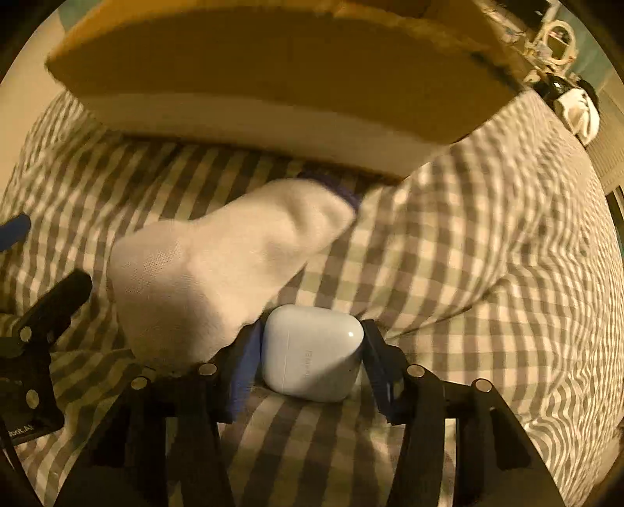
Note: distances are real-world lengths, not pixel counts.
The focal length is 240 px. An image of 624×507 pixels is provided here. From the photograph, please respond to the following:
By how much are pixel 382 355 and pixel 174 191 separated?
0.140 metres

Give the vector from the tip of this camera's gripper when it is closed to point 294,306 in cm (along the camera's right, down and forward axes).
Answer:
(-0.8, -1.6, -2.4)

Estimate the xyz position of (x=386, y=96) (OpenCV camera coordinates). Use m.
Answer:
(0.025, -0.054, 0.063)

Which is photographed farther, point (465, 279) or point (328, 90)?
point (465, 279)

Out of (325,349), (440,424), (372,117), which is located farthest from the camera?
(325,349)

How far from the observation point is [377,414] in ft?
0.304

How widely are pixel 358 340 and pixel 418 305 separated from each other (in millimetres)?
36

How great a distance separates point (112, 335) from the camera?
107 millimetres

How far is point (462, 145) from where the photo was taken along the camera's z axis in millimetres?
132

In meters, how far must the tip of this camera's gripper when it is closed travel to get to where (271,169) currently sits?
0.092

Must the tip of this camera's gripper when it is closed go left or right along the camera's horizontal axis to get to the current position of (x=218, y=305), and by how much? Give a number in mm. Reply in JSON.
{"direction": "left", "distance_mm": 34}

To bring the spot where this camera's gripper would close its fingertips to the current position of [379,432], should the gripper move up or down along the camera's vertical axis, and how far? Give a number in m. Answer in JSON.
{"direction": "down", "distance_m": 0.042}

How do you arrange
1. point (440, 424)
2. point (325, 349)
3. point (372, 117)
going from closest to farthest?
point (440, 424) < point (372, 117) < point (325, 349)

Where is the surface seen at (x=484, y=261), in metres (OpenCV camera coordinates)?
(0.101, 0.000, 0.113)

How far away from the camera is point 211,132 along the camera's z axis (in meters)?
0.104

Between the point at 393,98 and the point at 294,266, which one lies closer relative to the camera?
the point at 393,98

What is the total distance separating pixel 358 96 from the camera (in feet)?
0.216

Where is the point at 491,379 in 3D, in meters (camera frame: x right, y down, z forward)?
(0.094, 0.061, 0.087)

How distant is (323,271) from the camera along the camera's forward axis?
114mm

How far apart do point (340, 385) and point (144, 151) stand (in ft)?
0.603

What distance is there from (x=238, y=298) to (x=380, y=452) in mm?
92

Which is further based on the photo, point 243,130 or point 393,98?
point 243,130

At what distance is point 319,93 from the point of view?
0.223 feet

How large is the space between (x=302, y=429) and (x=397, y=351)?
2.18 inches

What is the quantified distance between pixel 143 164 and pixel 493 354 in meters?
0.241

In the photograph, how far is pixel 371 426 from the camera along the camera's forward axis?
9.0 centimetres

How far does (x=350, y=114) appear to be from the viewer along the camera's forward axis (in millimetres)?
77
